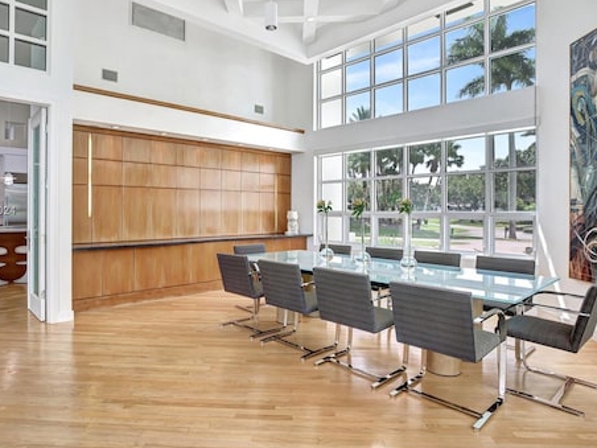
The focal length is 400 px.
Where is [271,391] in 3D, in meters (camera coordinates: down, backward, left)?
(1.32, -3.18, 0.22)

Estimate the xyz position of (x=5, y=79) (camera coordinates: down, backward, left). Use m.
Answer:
(-1.67, -4.35, 3.40)

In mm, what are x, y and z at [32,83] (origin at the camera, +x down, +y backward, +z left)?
(-1696, -4562, 3225)

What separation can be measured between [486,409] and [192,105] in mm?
6681

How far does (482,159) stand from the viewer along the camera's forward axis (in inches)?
257

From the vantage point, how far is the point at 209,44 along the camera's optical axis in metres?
7.73

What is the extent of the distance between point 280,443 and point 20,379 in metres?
2.33

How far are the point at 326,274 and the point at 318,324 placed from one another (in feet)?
5.75

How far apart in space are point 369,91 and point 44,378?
710cm

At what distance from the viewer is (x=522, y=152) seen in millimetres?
6102

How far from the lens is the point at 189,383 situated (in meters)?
3.27

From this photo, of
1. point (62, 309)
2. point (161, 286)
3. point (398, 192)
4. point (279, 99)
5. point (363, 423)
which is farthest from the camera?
point (279, 99)

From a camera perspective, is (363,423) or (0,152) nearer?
(363,423)

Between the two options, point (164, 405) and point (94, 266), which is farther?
point (94, 266)

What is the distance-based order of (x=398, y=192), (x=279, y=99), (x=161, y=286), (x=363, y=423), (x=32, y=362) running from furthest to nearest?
(x=279, y=99)
(x=398, y=192)
(x=161, y=286)
(x=32, y=362)
(x=363, y=423)

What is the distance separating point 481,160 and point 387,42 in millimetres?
2976

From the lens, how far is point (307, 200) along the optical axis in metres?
8.86

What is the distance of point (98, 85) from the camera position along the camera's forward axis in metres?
6.23

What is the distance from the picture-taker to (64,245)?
4.90 metres

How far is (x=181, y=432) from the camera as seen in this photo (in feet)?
8.37

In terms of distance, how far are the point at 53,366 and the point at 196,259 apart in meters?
3.50

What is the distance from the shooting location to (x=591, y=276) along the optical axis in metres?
4.70

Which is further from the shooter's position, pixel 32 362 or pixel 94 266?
pixel 94 266
